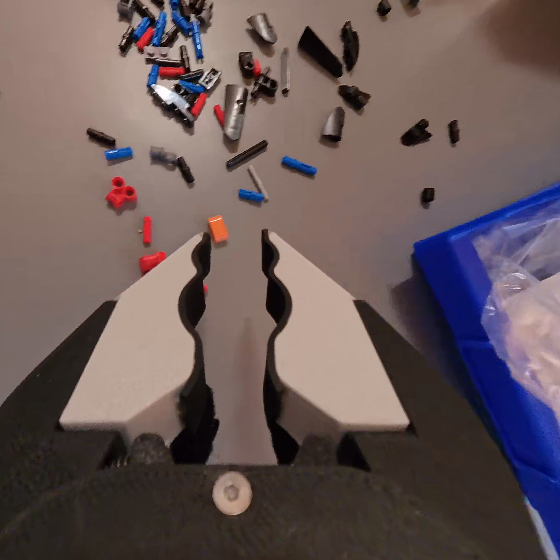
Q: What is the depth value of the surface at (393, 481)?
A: approx. 5.9 centimetres
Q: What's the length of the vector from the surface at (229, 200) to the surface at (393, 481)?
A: approx. 17.4 centimetres
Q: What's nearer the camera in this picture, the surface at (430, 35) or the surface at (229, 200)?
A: the surface at (229, 200)
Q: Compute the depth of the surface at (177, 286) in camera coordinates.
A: approx. 9.5 centimetres
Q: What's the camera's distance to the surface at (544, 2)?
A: approx. 30.7 centimetres
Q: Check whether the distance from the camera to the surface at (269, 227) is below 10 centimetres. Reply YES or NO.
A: NO
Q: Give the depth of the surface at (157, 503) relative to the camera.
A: approx. 4.7 centimetres
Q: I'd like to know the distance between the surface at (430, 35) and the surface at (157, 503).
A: approx. 33.8 centimetres
